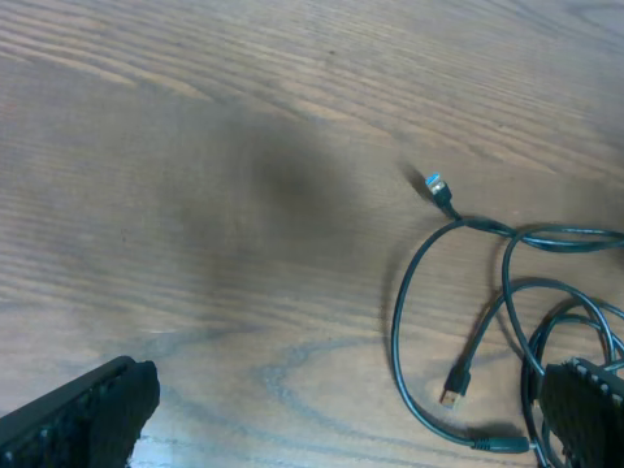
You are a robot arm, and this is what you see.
Tell me the distance between the surface at (x=467, y=393) and the surface at (x=183, y=182). Use cm. Return JSON.
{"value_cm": 28}
Depth of the surface at (x=467, y=393) from the viewer in cm? Return JSON.
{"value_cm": 33}
What is the true 3D distance from the surface at (x=529, y=401) to the surface at (x=112, y=64) in cm? Return JSON.
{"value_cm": 44}
